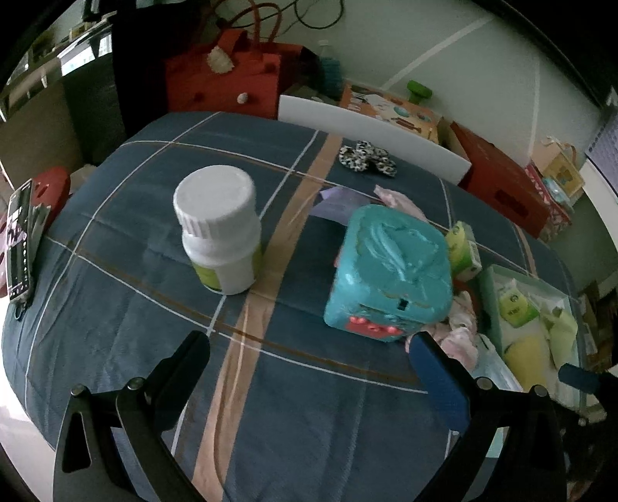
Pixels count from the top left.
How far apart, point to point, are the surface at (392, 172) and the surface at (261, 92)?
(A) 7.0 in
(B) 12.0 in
B
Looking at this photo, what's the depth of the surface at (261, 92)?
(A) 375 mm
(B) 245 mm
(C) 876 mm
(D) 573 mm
A
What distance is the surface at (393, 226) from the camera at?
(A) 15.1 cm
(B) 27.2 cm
A
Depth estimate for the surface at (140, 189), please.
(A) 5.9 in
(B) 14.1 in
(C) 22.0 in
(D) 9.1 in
D
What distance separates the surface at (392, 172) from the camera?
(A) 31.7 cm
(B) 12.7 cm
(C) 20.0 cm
A
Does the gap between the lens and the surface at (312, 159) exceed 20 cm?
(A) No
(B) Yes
B
